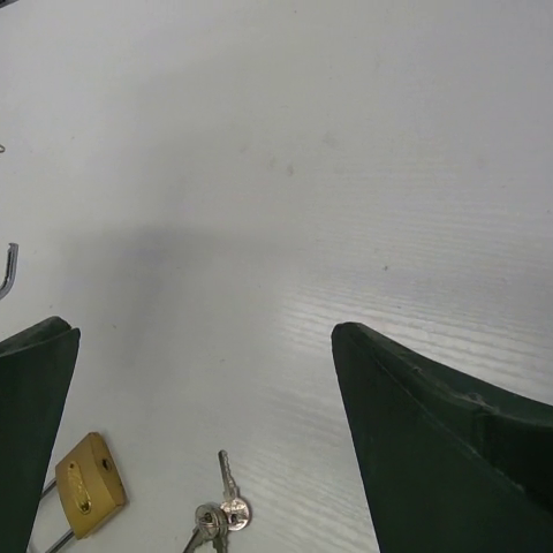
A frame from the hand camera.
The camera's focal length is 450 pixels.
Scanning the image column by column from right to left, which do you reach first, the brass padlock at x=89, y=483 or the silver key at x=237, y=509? the silver key
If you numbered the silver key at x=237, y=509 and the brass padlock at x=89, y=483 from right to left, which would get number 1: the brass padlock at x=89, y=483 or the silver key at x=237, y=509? the silver key
